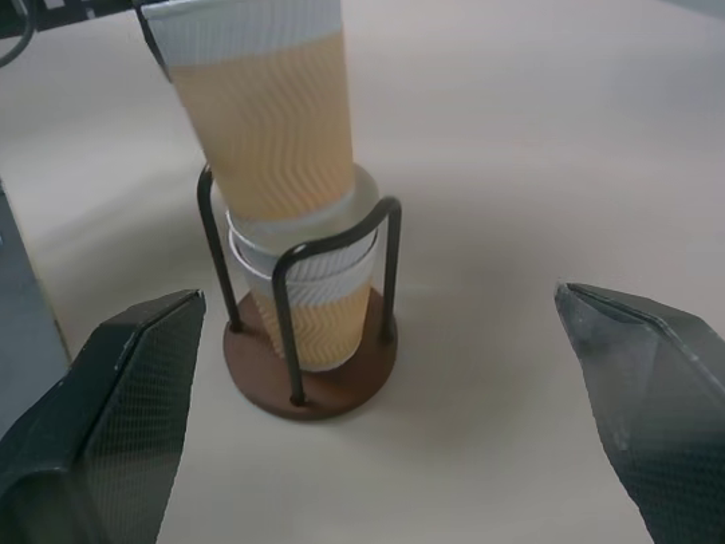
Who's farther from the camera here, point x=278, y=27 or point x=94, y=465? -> Point x=278, y=27
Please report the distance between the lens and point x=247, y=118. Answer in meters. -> ~0.178 m
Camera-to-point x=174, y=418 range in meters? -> ~0.082 m
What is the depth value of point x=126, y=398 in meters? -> ~0.065 m
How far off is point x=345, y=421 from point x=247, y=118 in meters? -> ~0.169 m
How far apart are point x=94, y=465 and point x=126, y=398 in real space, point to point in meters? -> ~0.009 m
